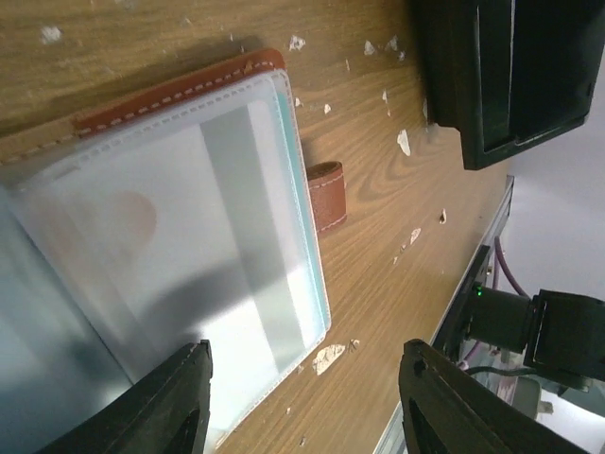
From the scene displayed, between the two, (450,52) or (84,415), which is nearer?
(84,415)

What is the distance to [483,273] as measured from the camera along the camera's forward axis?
0.483m

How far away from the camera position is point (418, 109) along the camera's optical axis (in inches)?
8.19

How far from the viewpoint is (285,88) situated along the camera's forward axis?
9.3 cm

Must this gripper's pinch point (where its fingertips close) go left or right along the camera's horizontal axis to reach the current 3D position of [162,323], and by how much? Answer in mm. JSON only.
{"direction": "left", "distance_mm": 31}

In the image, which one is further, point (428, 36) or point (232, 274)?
point (428, 36)

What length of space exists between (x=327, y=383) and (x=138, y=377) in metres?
0.117

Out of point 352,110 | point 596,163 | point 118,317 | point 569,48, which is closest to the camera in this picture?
point 118,317

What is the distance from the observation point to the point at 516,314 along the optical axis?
15.08 inches

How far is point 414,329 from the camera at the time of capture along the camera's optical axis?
0.290m

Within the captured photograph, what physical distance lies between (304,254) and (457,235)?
0.914 feet

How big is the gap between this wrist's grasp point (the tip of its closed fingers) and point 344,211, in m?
0.057

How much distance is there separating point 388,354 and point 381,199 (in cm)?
11.7

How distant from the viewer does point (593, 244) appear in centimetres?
59.1

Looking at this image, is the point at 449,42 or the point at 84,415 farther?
the point at 449,42

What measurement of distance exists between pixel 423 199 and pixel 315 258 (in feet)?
0.495

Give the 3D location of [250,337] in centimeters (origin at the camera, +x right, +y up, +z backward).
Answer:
(-1.4, -3.0, -10.4)

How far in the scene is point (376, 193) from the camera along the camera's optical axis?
183 mm

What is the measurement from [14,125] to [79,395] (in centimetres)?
5.2

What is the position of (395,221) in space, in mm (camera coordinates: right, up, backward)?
(54, 5, -212)

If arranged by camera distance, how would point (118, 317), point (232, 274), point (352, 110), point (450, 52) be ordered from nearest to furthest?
1. point (118, 317)
2. point (232, 274)
3. point (352, 110)
4. point (450, 52)

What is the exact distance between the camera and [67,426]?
0.240ft

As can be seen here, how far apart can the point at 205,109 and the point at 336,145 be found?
0.075 m

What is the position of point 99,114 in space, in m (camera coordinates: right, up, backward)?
(-0.036, 0.021, -0.066)

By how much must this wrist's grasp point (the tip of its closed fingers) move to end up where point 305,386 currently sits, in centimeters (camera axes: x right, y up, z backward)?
(0.1, -3.4, -6.6)

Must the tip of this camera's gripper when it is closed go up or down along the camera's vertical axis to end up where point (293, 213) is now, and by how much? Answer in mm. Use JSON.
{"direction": "up", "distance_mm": 39}

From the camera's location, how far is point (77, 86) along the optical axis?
0.067 metres
